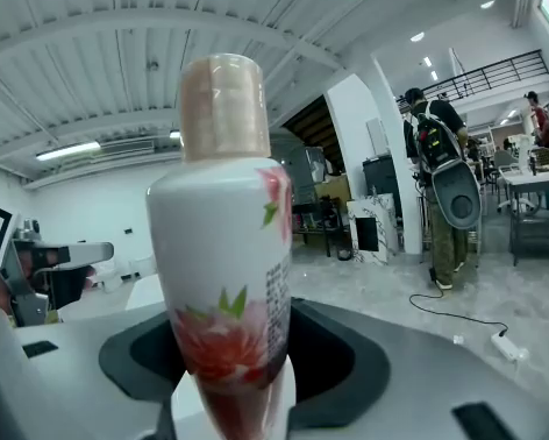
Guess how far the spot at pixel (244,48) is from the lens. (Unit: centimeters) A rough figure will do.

153

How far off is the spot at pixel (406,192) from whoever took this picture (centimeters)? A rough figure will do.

200

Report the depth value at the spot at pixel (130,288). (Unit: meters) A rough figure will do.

2.51

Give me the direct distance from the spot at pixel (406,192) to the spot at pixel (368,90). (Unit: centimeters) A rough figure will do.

338

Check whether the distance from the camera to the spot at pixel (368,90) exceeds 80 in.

yes

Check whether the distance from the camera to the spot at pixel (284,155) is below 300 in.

yes

